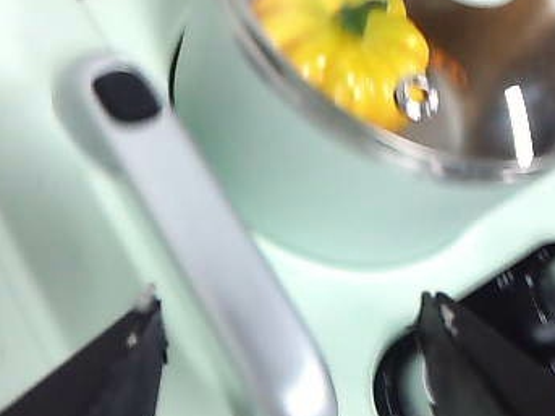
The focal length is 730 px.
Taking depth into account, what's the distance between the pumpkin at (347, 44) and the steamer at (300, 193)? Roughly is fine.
6 centimeters.
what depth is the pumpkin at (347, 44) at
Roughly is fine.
28 centimeters.
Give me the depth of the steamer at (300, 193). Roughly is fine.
25 centimeters.
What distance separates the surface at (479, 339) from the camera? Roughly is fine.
10 centimeters.
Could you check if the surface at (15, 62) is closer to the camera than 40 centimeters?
Yes.
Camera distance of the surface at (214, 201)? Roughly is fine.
21 centimeters.
